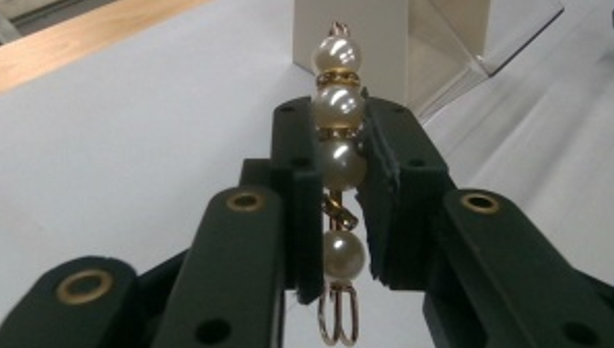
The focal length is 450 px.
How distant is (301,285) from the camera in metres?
0.092

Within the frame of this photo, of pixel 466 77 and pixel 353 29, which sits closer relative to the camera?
pixel 353 29

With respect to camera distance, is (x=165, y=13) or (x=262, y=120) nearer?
(x=262, y=120)

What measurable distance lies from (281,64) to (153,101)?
0.119 metres

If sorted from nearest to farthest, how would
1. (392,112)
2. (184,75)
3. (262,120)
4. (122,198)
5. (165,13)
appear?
(392,112), (122,198), (262,120), (184,75), (165,13)

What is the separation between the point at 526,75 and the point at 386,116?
0.379 m

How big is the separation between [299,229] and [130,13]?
1.594 ft

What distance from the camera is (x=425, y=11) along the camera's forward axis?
1.046 ft

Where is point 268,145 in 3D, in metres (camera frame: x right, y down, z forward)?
(-0.029, -0.022, 0.344)

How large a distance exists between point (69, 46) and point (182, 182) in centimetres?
24.1

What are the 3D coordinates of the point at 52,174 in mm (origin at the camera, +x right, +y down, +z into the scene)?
(-179, 0, 313)

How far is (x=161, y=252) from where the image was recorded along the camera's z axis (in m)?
0.278

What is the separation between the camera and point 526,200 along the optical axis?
322 mm

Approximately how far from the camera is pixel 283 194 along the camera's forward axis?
8.9cm

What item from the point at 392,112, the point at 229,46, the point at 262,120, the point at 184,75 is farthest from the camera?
the point at 229,46

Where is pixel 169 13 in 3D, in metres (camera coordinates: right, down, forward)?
(-0.152, -0.178, 0.497)

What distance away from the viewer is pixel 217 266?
64mm

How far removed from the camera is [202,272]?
0.206 ft

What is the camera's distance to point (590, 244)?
301mm

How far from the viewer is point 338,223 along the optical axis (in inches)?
4.43

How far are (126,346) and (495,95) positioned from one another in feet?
1.319

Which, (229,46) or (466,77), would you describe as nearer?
(466,77)

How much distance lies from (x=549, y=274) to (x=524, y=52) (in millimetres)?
453
